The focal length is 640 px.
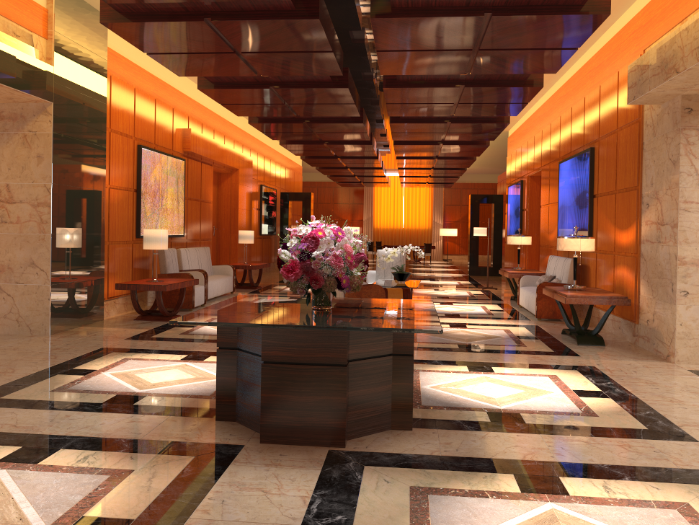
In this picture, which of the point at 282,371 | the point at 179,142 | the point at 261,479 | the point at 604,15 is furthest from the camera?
the point at 179,142

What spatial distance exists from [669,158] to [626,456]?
407cm

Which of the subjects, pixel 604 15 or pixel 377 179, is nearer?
pixel 604 15

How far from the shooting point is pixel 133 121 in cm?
968

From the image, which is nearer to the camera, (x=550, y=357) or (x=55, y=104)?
(x=550, y=357)

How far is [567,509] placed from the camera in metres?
3.06

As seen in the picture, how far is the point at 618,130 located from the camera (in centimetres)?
831

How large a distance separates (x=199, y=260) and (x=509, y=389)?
7.81 meters

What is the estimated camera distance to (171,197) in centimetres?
1118

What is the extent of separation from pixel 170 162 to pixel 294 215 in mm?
12624

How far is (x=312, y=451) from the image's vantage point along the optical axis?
377 cm

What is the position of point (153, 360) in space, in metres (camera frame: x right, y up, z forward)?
(-1.91, -0.95, 6.22)

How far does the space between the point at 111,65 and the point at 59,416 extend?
20.2ft

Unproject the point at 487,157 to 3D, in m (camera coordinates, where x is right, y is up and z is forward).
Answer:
(5.22, 3.97, 24.09)

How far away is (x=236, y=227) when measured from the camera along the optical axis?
15.3 meters

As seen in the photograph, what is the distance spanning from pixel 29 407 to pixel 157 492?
1934 mm

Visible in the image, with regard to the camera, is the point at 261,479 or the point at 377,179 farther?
the point at 377,179

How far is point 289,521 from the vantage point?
2870 mm

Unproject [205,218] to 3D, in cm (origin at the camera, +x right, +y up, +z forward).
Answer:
(-301, 91, 1325)

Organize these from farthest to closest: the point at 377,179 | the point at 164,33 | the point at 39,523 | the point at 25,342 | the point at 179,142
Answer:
the point at 377,179, the point at 179,142, the point at 25,342, the point at 164,33, the point at 39,523

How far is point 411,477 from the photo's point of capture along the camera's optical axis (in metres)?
3.42

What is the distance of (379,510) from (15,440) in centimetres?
231

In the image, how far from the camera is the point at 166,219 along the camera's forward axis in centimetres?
1101
